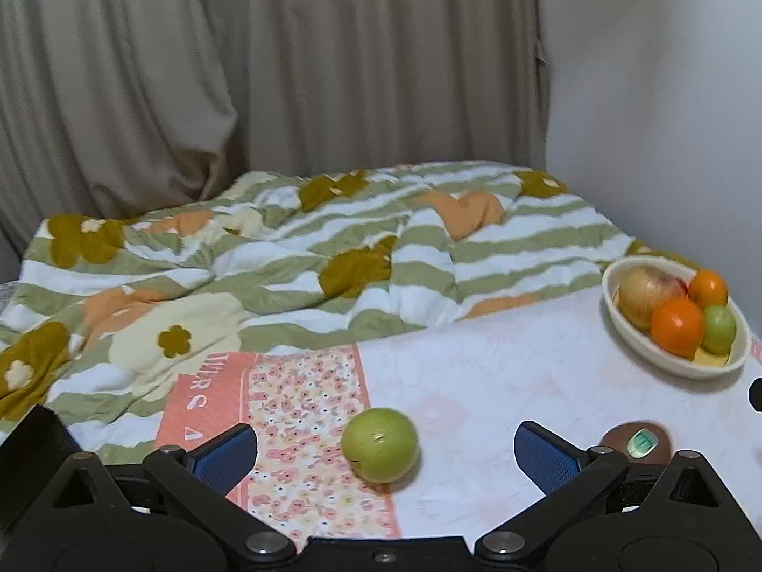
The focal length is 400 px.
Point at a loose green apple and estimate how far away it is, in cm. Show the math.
Pixel: (381, 445)
Endpoints: (362, 411), (402, 480)
Size in the image = sqrt((402 - 362)^2 + (480 - 411)^2) = 80 px
Physical size: about 5.7 cm
Depth = focal length * physical size / size in the image = 400 * 5.7 / 80 = 28.5 cm
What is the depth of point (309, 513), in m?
0.267
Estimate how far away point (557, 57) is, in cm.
102.7
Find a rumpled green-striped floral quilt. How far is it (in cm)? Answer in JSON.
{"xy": [278, 261], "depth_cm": 83.1}
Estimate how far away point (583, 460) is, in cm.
9.8
